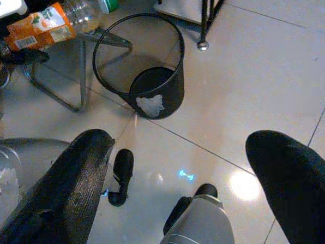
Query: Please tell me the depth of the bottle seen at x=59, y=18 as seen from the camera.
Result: 13.1 in
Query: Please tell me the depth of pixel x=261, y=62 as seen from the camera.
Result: 29.1 in
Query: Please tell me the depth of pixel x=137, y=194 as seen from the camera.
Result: 28.1 in
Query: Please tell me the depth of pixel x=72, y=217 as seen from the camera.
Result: 2.5 in
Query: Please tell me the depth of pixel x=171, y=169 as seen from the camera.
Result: 28.1 in
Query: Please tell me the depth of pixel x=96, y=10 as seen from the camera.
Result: 13.7 in
